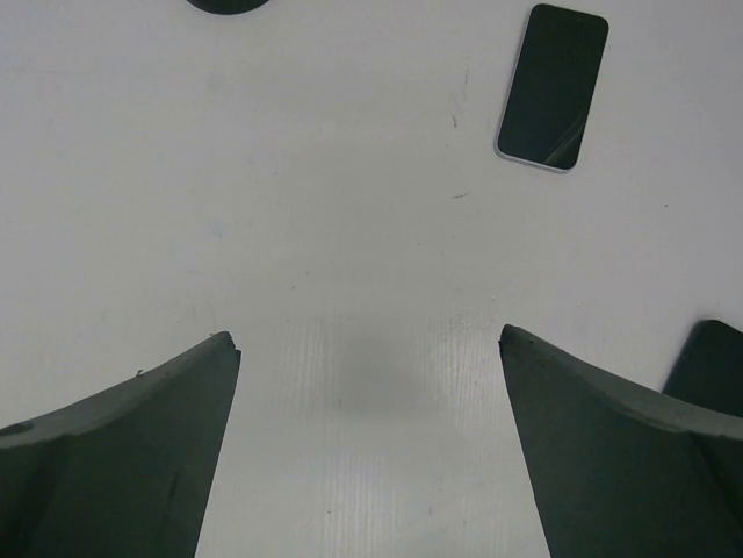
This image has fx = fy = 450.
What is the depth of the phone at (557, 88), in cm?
38.9
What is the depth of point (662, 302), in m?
0.366
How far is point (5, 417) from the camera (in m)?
0.365
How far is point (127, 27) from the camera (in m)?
0.409
